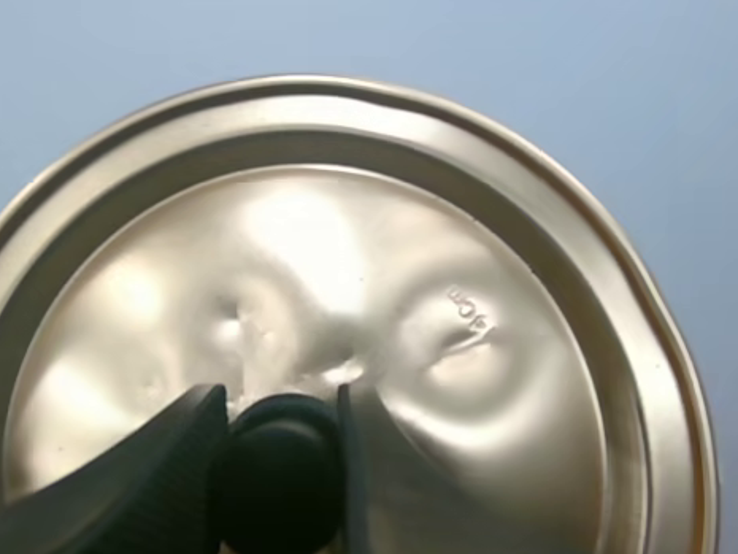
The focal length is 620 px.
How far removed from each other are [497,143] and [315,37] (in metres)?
0.078

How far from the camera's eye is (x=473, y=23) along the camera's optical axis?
0.603ft

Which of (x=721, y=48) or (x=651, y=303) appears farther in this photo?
(x=721, y=48)

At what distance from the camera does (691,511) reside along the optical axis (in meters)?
0.131

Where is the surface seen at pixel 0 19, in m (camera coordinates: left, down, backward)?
(0.117, -0.082, -0.188)

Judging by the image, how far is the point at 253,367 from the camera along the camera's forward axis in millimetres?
138

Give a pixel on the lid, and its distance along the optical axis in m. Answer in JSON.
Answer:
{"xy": [340, 261], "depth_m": 0.140}

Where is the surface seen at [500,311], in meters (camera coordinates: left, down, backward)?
(-0.029, 0.008, -0.139)

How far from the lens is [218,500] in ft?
0.359

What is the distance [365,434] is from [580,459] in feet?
0.196

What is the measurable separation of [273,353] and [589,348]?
0.070 m

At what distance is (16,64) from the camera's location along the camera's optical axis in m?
0.186

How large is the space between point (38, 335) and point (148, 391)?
30mm

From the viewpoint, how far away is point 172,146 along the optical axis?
0.460 feet

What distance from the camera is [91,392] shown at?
0.141 metres

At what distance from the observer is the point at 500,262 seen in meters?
0.140

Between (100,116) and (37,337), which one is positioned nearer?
(37,337)

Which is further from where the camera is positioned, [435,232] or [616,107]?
[616,107]
